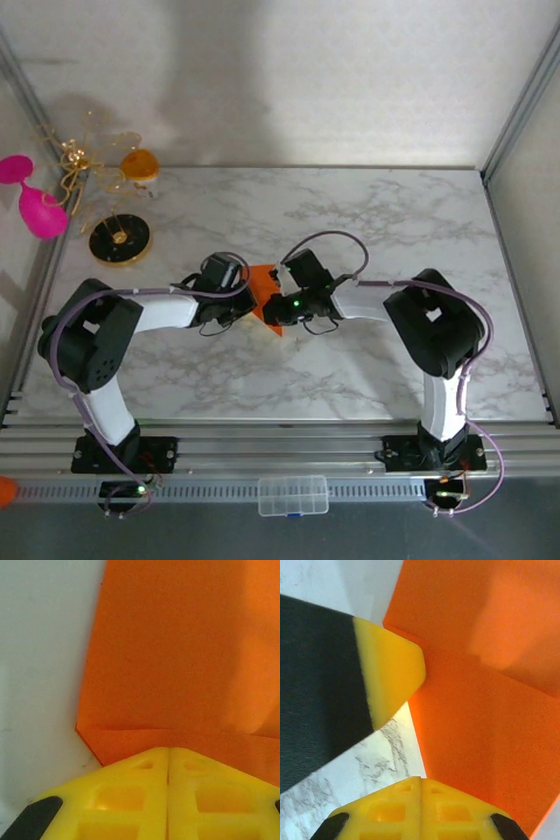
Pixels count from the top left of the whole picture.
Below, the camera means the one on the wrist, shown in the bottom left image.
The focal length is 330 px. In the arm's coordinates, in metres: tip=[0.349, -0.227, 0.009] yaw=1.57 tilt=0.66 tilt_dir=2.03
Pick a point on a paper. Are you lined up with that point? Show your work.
Paper: pixel (233, 607)
Going straight down, the gripper lands at: (168, 765)
Error right in the image ≈ 0.021 m
Error up in the image ≈ 0.045 m
Image right, in the arm's axes = (cos(yaw), sin(yaw)) = (cos(1.57), sin(1.57)) = (0.001, 1.000)
Image up, in the arm's axes = (-sin(yaw), cos(yaw)) = (-1.000, 0.001)
Move = error right × image right + error up × image up = 0.021 × (0.001, 1.000) + 0.045 × (-1.000, 0.001) = (-0.045, 0.021) m
Goal = tip + move = (0.349, -0.227) + (-0.045, 0.021) = (0.304, -0.206) m
Length of the move = √((-0.045)² + 0.021²) = 0.050 m
Lined up (within 0.02 m)? 0.050 ≥ 0.02, so no
